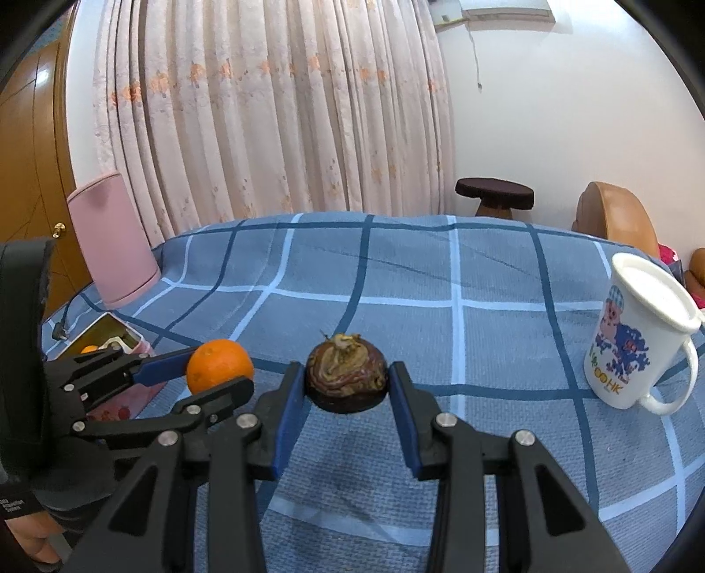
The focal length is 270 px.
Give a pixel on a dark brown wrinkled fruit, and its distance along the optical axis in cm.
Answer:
(346,378), 10.9 cm

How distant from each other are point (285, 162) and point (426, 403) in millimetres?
1327

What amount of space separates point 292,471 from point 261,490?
0.02m

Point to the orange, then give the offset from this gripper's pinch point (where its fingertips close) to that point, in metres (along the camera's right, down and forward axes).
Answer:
[220,366], offset (-0.076, 0.002, 0.019)

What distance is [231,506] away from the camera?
0.04 metres

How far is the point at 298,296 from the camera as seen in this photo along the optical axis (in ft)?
0.98

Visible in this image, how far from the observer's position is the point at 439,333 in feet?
0.73

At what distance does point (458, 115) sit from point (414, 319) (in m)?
2.48

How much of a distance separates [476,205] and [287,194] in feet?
5.85

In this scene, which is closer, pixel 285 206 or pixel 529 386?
pixel 529 386

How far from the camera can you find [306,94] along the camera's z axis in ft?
3.45

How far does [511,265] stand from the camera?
0.818 feet

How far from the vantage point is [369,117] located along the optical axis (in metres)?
1.36

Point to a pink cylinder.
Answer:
(112, 238)

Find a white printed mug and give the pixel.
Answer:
[639,339]

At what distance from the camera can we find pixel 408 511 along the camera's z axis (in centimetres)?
10.8

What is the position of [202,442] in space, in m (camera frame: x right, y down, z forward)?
(-0.045, 0.045, 0.069)

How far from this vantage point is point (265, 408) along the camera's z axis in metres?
0.09

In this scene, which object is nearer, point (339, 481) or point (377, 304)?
point (339, 481)

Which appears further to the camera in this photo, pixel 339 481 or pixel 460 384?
pixel 460 384

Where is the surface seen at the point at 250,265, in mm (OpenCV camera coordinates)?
(-129, -50, 355)
